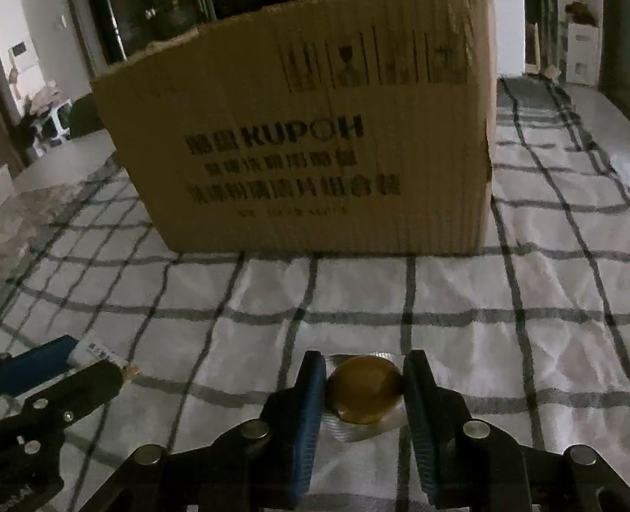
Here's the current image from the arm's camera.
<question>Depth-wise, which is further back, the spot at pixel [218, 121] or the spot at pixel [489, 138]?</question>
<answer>spot at pixel [218, 121]</answer>
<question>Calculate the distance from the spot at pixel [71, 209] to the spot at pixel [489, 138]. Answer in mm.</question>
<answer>514</answer>
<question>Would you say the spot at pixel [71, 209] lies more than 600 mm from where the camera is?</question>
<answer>no</answer>
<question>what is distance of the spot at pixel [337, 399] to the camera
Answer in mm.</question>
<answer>107</answer>
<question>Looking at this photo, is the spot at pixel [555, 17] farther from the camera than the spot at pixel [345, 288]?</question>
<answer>yes</answer>
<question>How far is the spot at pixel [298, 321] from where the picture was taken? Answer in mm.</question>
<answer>195</answer>
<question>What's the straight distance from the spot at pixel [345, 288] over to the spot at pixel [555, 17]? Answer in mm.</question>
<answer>3693</answer>
